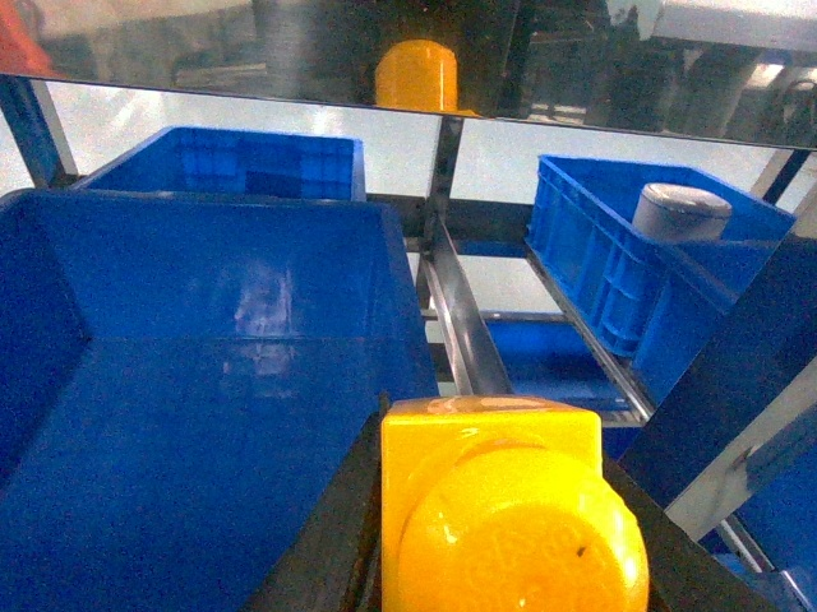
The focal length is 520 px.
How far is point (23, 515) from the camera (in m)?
0.40
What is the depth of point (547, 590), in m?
0.06
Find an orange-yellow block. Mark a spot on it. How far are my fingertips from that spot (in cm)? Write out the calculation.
Where the fingertips would meet: pixel (464, 435), depth ≈ 10.0 cm
Orange-yellow block: pixel (504, 511), depth ≈ 6.1 cm
Forward = object depth - fingertip depth = 6.1 - 10.0 = -3.9 cm
Right of the fingertips ≈ 0.1 cm
Down from the fingertips ≈ 0.0 cm
Total distance = √(forward² + right² + down²) = √((-3.9)² + 0.1² + 0.0²) = 3.9 cm
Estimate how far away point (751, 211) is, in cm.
85.5
